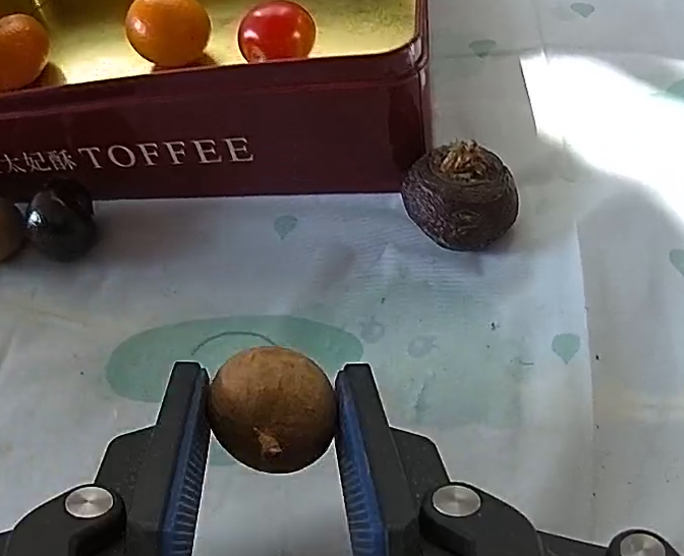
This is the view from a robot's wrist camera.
What distance separates the point at x=670, y=335 from the camera (centimeters)?
=> 15.3
Quick one: depth of the point at x=263, y=533 (centimeters)?
=> 13.8
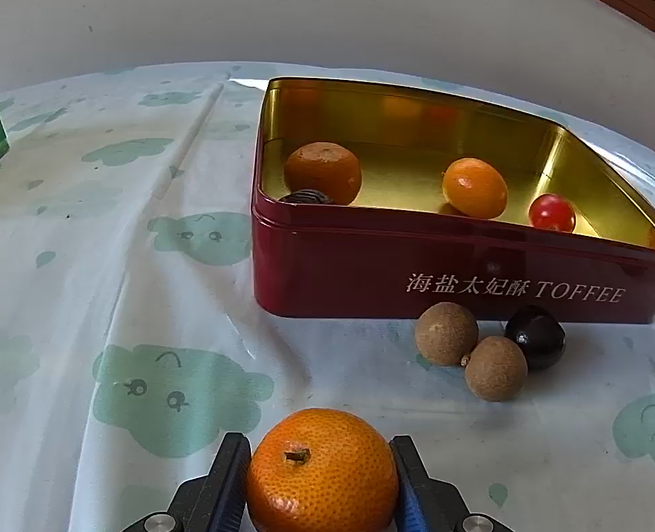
What distance separates the point at x=503, y=312 from the camera (centimeters)?
=> 17.4
Quick one: depth of the point at x=247, y=343 (centimeters)?
=> 15.3
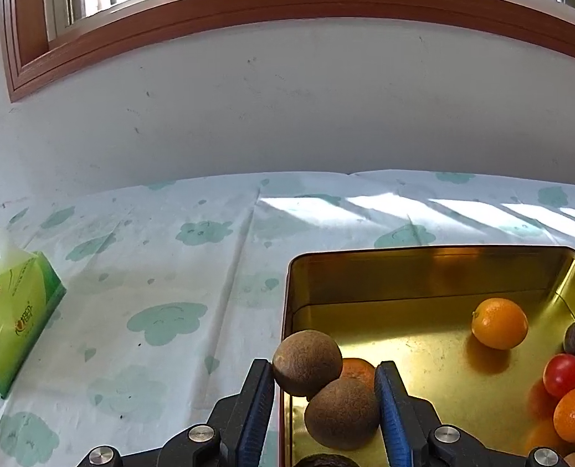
What distance separates the point at x=383, y=226 from the camera (centimeters)?
=> 33.5
Quick one: depth of the point at x=520, y=422 (centimeters)?
=> 14.5
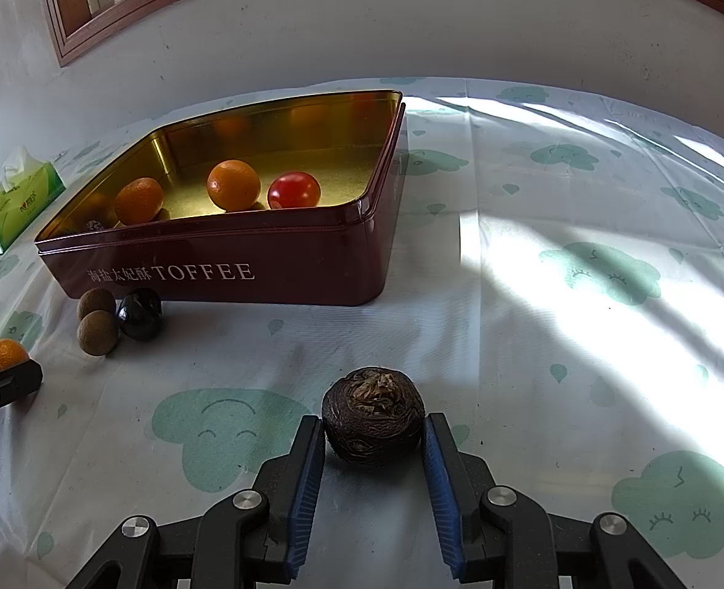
What distance separates the point at x=400, y=139 from the camera (centimeters)?
=> 21.3
Quick one: depth of the point at x=545, y=481 (centimeters)?
=> 10.3
